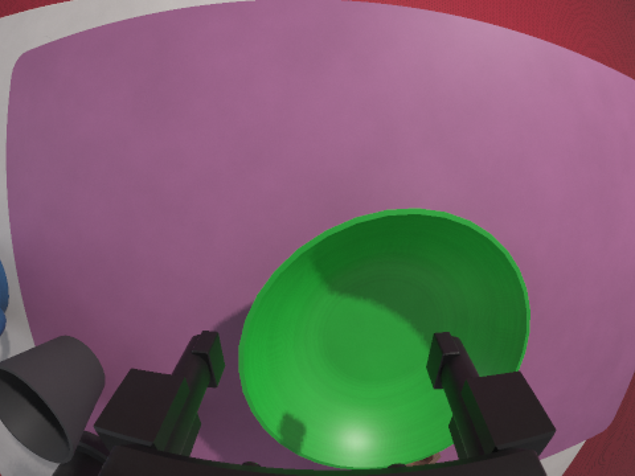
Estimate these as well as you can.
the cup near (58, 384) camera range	159 millimeters
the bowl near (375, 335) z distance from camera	220 millimeters
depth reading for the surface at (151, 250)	205 millimeters
